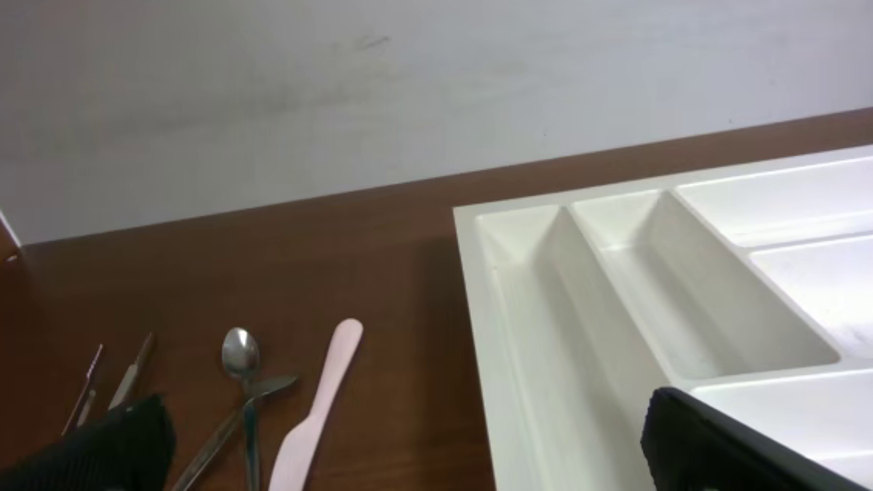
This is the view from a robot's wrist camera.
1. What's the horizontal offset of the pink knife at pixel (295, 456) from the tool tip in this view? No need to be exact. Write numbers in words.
Left by seven centimetres.
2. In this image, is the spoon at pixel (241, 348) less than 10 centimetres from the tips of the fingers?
No.
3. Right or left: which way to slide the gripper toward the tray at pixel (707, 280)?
Right.
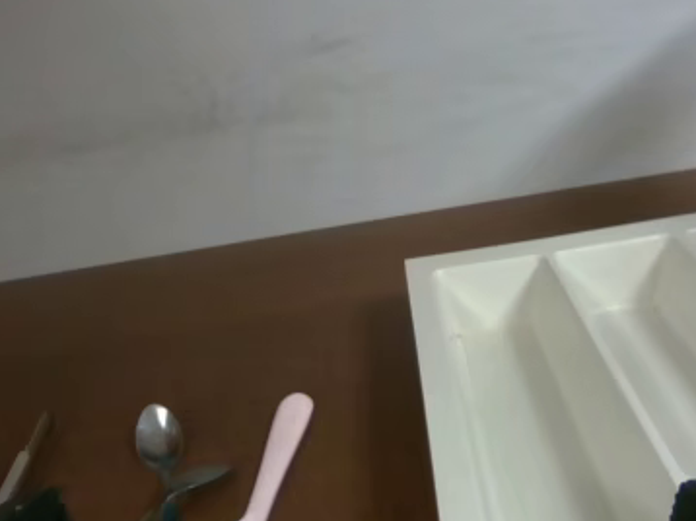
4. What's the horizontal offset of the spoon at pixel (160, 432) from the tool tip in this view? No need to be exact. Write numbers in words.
Left by thirteen centimetres.
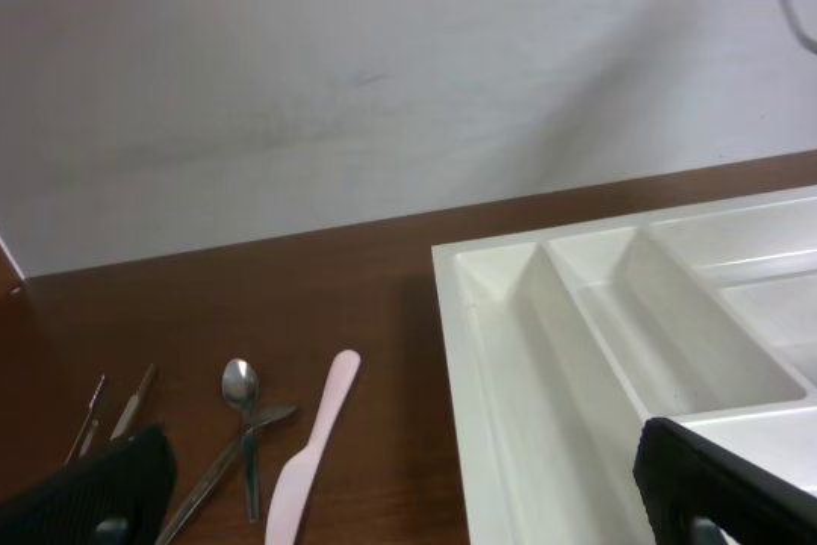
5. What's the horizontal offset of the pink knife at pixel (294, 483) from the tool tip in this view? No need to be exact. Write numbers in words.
Left by seven centimetres.
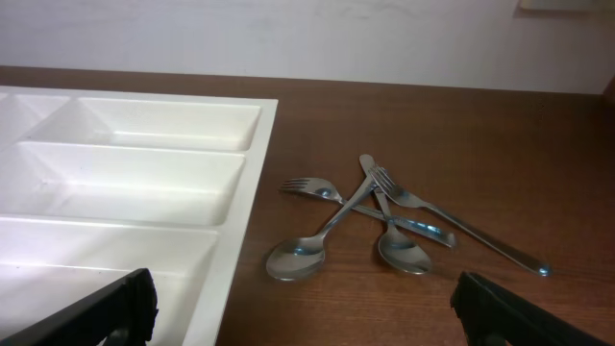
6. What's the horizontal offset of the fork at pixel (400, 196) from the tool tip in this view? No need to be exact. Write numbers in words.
Right by ten centimetres.
